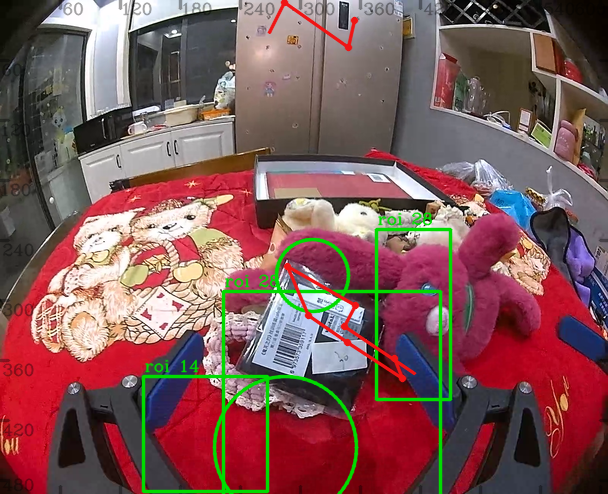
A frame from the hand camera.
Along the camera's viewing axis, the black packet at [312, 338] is 127 mm out.
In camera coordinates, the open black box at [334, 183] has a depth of 401 mm.
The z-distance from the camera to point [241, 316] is 143 mm.
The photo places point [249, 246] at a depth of 257 mm.
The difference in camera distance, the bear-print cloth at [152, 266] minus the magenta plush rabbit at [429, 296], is 108 mm.
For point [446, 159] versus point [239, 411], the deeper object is point [446, 159].
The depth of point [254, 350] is 121 mm.
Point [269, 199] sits 263 mm from the camera.
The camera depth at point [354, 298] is 141 mm.
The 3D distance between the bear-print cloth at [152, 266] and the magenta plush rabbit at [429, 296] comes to 259 mm.
